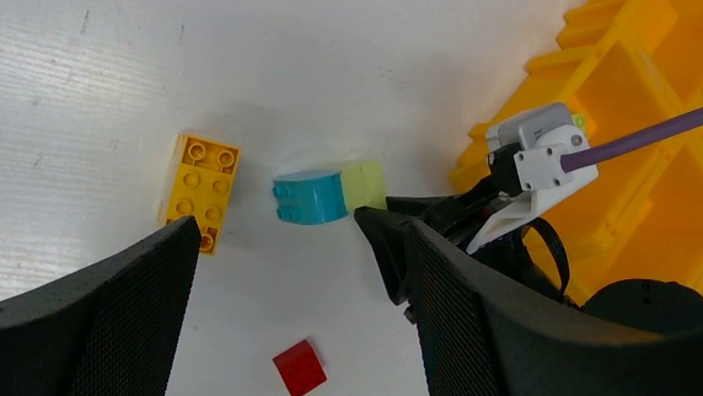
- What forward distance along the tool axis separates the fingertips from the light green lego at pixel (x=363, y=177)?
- Approx. 15.6 cm.
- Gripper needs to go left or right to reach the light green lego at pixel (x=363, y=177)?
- Right, as far as I can tell.
